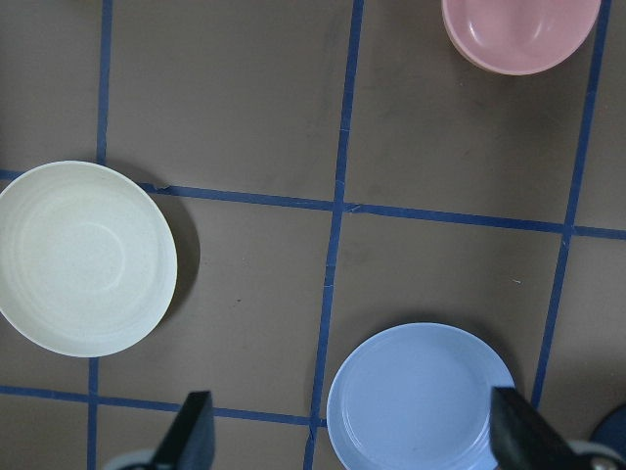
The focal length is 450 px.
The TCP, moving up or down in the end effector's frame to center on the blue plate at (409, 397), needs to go 15 cm down.
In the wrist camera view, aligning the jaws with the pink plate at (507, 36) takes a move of 17 cm to the right and 22 cm up.
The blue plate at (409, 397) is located 37 cm from the end effector's fingertips.
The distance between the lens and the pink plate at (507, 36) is 43 cm.
